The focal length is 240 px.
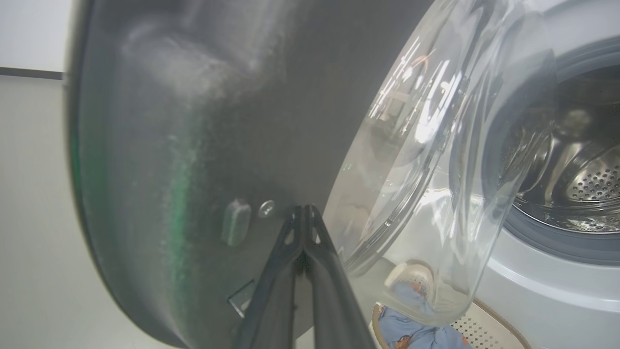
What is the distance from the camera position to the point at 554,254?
38.0 cm

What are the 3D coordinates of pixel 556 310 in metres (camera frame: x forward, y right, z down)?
(0.392, 0.431, 0.241)

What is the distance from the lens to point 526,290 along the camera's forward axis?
415 mm

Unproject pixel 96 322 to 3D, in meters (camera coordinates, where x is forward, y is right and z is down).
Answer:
(0.443, -0.408, 0.290)

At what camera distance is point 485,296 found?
0.471 meters

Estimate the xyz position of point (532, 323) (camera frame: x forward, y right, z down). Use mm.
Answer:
(426, 419, 284)

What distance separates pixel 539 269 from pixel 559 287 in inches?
1.54

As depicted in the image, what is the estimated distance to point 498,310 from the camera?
45.8 centimetres

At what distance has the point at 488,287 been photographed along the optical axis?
18.13 inches

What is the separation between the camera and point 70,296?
466 millimetres

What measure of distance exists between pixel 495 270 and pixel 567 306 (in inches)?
4.50

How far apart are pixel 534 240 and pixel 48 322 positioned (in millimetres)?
897

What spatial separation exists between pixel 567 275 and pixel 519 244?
8.1cm

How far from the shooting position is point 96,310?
1.504 ft

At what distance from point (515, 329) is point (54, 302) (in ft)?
2.989

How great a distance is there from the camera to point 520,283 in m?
0.419

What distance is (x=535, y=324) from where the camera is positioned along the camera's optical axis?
0.422 m
